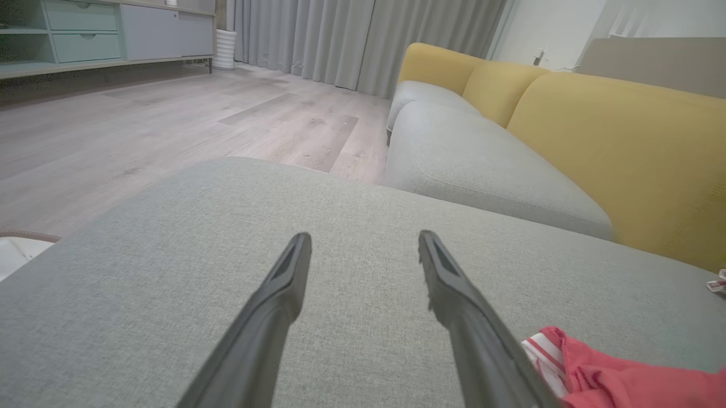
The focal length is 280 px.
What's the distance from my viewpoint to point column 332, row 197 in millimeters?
391 millimetres

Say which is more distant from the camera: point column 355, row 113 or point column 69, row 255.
point column 355, row 113

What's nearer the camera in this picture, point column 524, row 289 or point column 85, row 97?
point column 524, row 289

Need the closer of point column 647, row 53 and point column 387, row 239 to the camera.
point column 387, row 239

